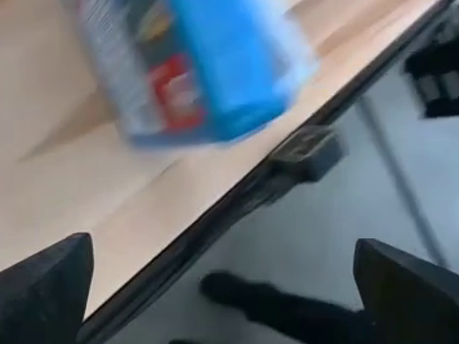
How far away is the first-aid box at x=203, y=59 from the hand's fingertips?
About 4.1 in.
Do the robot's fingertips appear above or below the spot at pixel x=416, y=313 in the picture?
Above.
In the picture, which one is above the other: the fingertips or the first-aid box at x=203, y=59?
The first-aid box at x=203, y=59.
